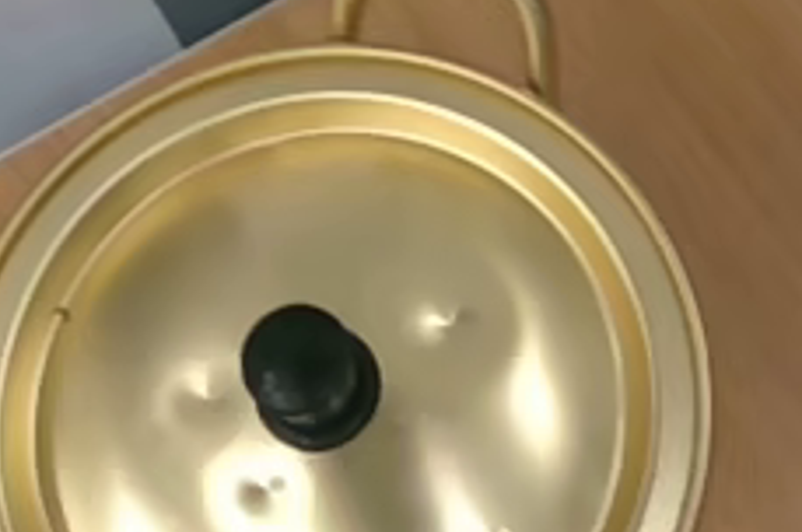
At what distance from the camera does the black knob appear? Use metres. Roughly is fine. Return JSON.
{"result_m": 0.27}
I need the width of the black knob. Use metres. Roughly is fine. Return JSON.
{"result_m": 0.03}
